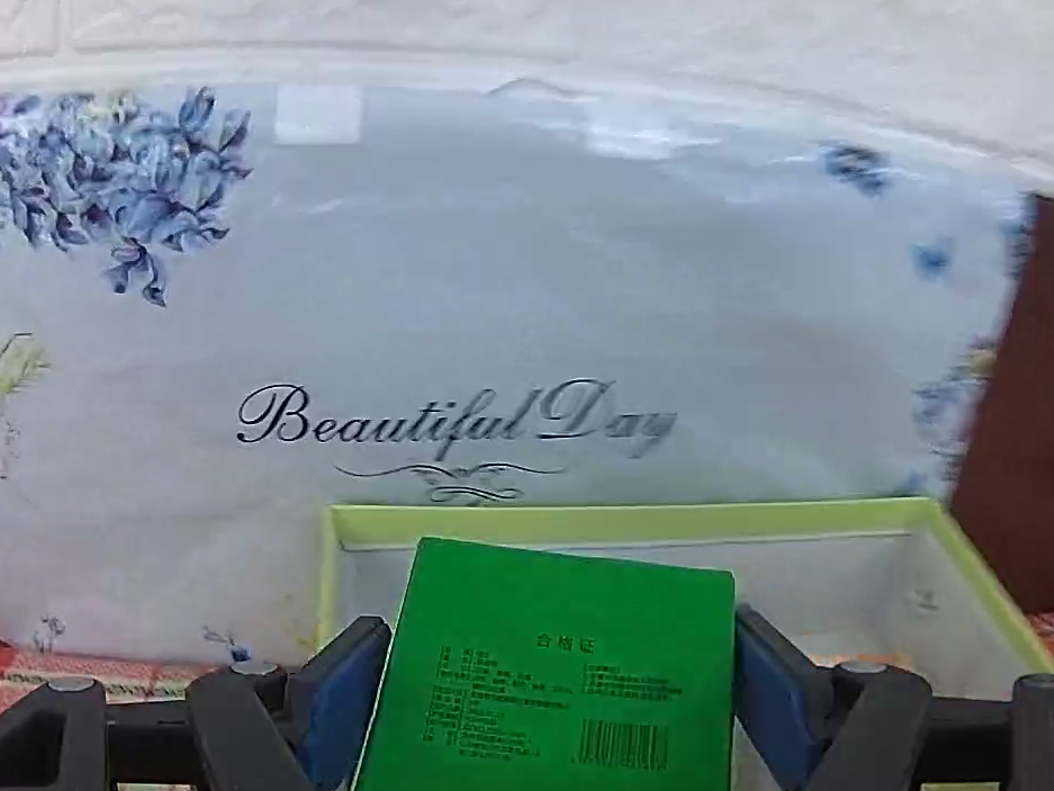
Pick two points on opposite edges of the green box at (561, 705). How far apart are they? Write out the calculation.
Actual size ≈ 5.7 cm
Edge pixels: (376, 699), (732, 711)
Size in the image = sqrt((732 - 376)^2 + (711 - 699)^2) = 356 px
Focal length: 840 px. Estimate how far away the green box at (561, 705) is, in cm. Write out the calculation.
Depth = focal length * actual size / size in the image = 840 * 5.7 / 356 = 13.4 cm
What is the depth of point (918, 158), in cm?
30.9
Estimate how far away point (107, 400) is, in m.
0.29
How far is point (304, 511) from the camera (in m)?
0.33
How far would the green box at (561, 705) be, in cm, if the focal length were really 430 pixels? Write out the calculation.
Depth = focal length * actual size / size in the image = 430 * 5.7 / 356 = 6.9 cm
